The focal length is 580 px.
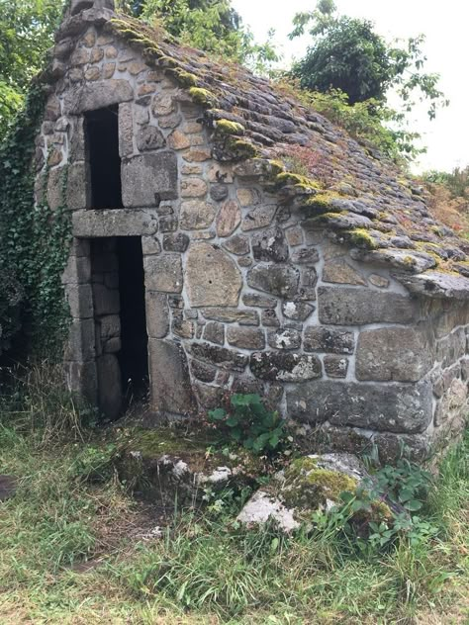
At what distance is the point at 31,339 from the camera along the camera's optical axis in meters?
6.38

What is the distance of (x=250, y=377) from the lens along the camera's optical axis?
182 inches

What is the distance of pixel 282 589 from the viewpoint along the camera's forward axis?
3.13 meters

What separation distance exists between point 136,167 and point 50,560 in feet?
10.7

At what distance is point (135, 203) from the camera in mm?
5184

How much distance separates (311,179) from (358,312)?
114 centimetres

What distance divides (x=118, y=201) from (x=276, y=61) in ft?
26.7

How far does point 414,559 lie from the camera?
3.18 m

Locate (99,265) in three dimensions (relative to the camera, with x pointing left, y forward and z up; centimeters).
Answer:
(141, 602, 49)

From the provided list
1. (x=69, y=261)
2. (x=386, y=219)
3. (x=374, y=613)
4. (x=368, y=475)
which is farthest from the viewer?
(x=69, y=261)

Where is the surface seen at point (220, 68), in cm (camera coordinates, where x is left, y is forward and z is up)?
(15, 587, 249)

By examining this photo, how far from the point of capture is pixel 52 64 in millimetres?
5793

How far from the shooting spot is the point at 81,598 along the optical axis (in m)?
3.22

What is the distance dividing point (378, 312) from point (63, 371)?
3486 millimetres

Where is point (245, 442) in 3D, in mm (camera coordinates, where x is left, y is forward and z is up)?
(-86, 4332, -980)

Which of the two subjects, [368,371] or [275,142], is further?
[275,142]

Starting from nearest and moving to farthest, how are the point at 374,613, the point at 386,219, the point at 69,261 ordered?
the point at 374,613
the point at 386,219
the point at 69,261

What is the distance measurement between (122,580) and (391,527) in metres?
1.61

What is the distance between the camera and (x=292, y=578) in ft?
10.5

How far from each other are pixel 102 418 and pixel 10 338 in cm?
141

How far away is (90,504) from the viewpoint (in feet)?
13.9
